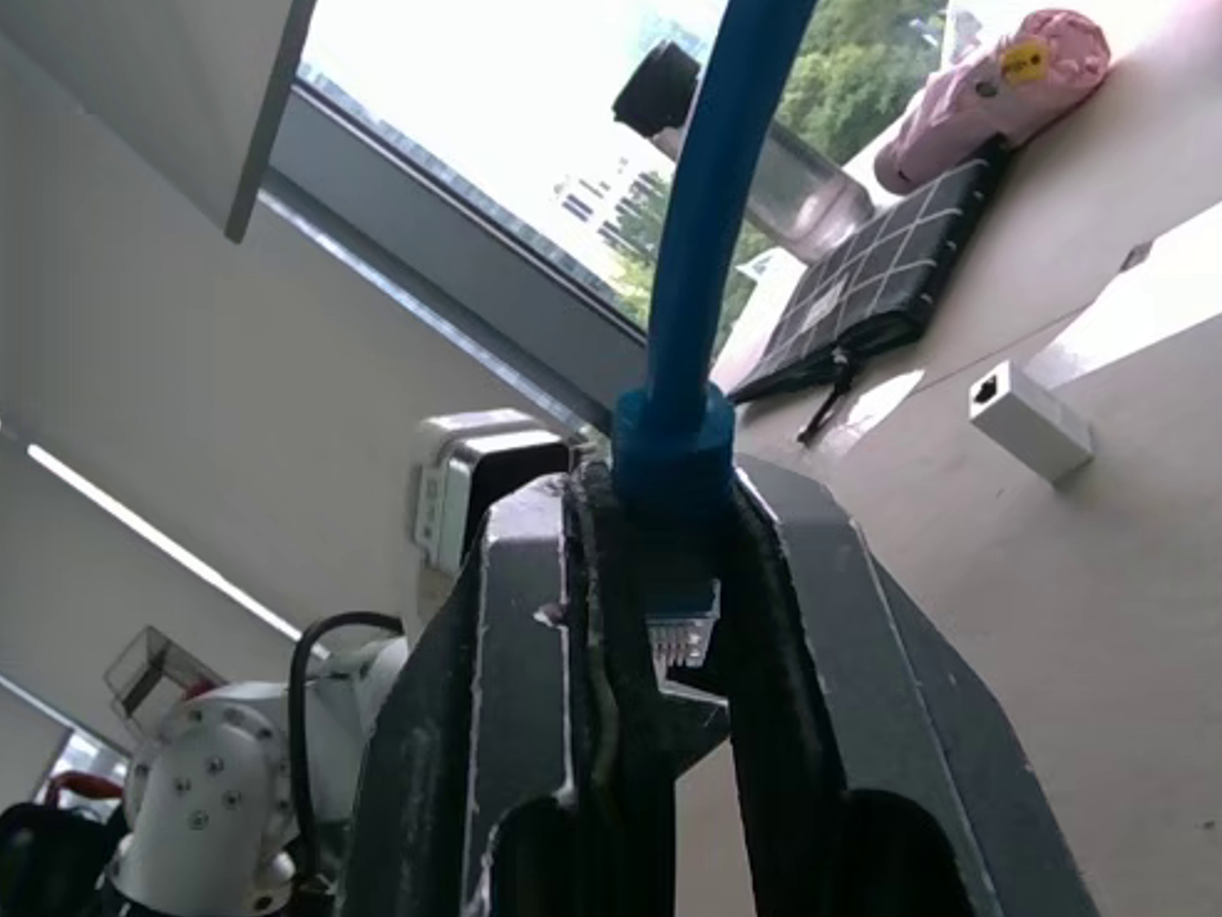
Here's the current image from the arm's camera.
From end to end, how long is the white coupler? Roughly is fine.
About 4 centimetres.
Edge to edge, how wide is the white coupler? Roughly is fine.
About 2 centimetres.
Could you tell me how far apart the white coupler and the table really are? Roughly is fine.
About 8 centimetres.
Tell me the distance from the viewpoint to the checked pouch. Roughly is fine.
About 52 centimetres.
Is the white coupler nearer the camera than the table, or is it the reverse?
The table.
